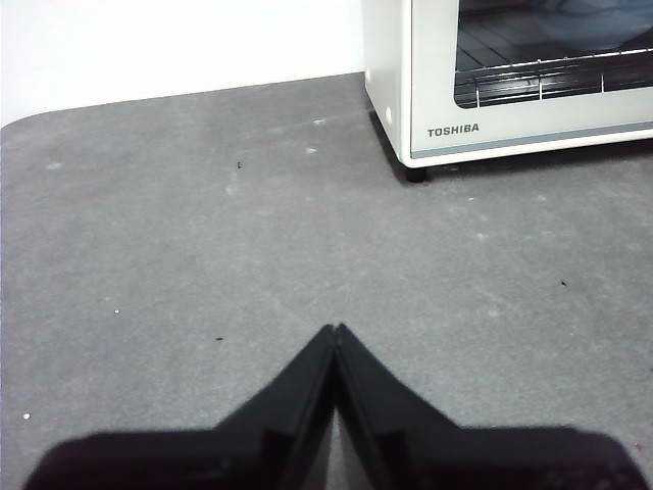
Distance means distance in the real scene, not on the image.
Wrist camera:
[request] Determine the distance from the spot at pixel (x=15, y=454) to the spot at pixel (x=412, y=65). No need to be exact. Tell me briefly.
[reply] 339 mm or so.
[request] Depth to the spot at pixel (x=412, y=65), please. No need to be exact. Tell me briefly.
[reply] Close to 340 mm.
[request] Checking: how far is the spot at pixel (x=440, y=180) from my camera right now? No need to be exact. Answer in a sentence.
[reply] I'd estimate 416 mm.
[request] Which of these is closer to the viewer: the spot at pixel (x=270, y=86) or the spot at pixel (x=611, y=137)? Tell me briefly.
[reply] Going with the spot at pixel (x=611, y=137).
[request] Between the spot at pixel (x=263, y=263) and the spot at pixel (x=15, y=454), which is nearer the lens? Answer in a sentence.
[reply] The spot at pixel (x=15, y=454) is closest.
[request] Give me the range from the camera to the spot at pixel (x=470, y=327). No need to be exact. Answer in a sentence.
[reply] I'd say 273 mm.
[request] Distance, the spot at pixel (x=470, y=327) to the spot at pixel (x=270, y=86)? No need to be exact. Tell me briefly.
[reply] 520 mm
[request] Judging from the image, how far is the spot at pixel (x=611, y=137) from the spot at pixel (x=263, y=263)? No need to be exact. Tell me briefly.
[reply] Looks like 304 mm.
